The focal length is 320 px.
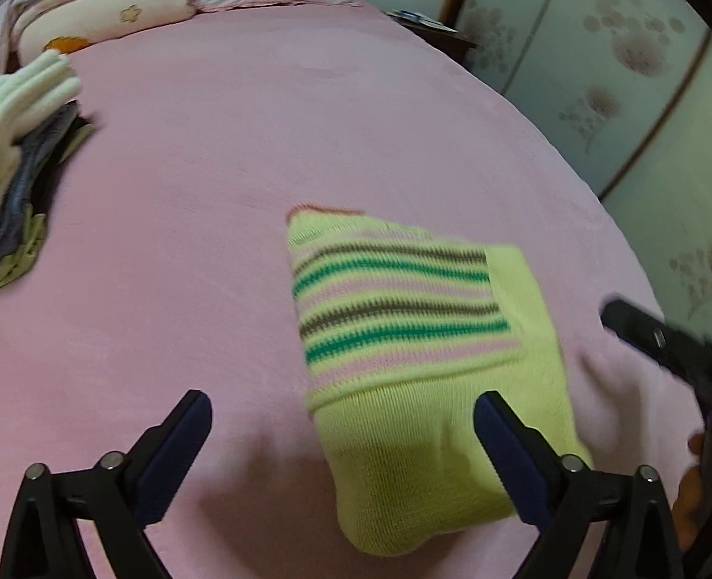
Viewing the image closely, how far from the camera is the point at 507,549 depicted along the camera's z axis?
139mm

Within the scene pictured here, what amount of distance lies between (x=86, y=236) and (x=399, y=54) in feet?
2.20

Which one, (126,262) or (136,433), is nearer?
(136,433)

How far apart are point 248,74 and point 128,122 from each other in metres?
0.19

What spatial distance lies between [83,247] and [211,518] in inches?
9.04

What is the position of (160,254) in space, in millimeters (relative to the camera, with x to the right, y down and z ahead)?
(-145, -27, 205)

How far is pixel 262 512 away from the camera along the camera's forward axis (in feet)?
0.44

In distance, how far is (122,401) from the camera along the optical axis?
144 millimetres

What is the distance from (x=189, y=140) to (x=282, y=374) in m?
0.27

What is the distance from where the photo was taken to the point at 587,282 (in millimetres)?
288

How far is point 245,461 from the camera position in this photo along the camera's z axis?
0.483 ft

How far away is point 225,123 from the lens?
30.3 centimetres

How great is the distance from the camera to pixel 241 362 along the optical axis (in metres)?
0.18

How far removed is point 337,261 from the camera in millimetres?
181

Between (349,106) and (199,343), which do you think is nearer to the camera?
(199,343)

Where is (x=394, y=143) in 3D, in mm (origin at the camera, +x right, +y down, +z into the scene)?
(46, -167, 336)
